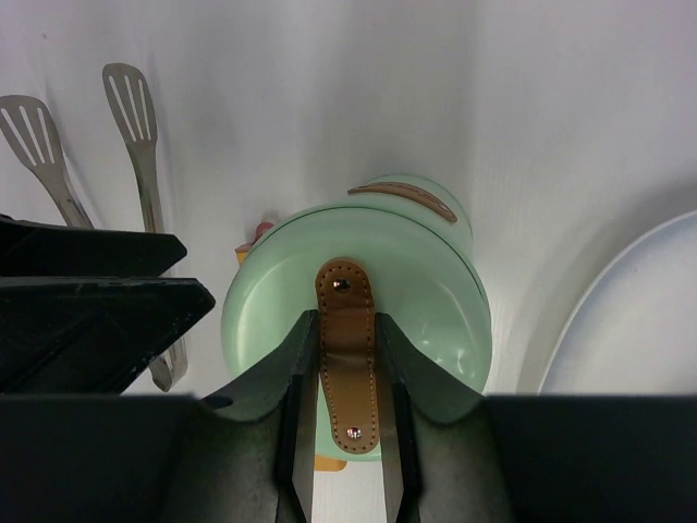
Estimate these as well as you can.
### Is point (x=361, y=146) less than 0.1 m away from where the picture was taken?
No

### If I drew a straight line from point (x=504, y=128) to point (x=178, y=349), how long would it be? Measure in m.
0.322 m

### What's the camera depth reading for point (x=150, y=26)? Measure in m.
0.312 m

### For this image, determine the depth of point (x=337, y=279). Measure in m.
0.145 m

